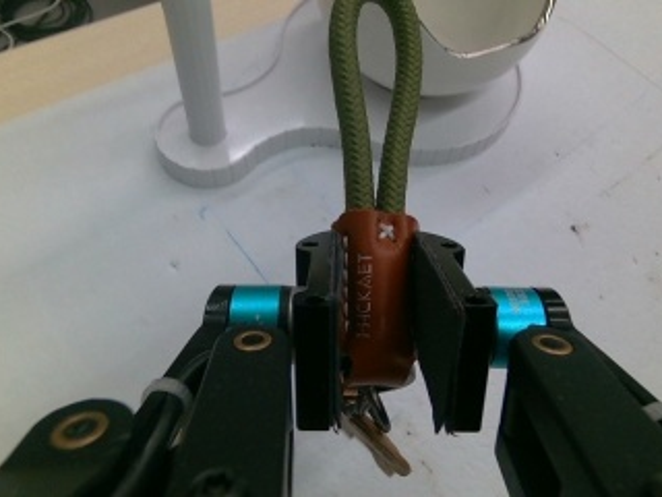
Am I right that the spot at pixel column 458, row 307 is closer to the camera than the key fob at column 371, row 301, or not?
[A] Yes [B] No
A
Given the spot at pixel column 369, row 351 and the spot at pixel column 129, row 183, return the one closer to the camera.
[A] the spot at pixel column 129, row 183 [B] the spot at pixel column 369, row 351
B
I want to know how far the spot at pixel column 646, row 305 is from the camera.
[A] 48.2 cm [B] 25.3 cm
B
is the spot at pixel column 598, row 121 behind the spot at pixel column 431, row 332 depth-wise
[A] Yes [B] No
A
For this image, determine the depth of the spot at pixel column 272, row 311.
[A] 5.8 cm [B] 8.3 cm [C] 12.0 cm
B
